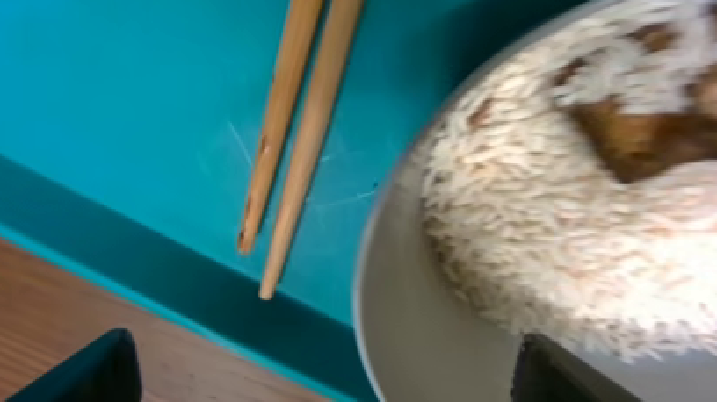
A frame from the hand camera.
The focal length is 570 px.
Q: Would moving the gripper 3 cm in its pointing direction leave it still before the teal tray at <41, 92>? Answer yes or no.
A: yes
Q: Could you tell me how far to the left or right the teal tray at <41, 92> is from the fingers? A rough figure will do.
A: left 0.08 m
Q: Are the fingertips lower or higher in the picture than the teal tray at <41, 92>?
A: lower
